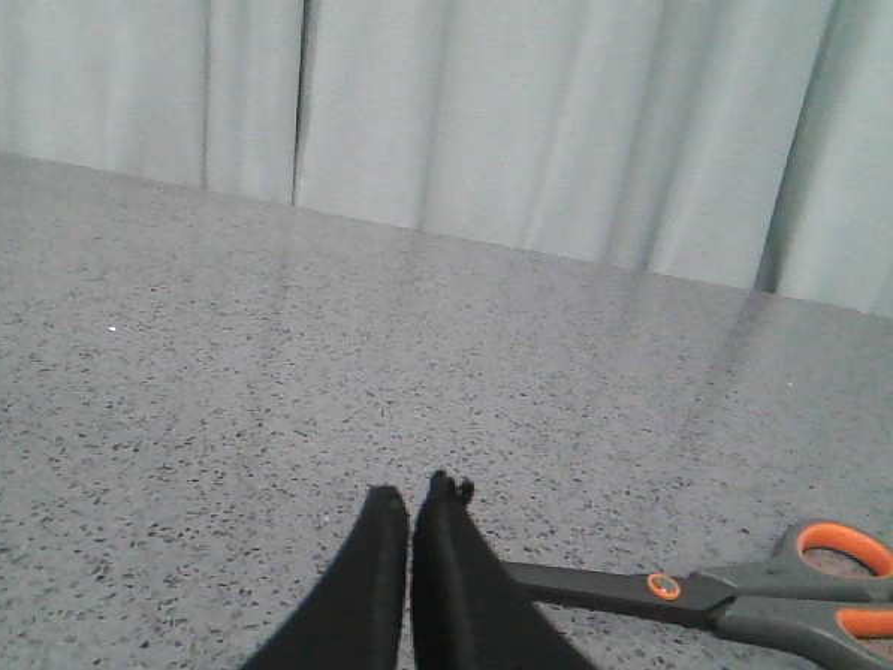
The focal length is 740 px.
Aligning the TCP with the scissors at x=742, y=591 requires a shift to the right.
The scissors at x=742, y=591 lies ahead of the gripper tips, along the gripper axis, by 103 millimeters.
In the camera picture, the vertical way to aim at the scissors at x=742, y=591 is down.
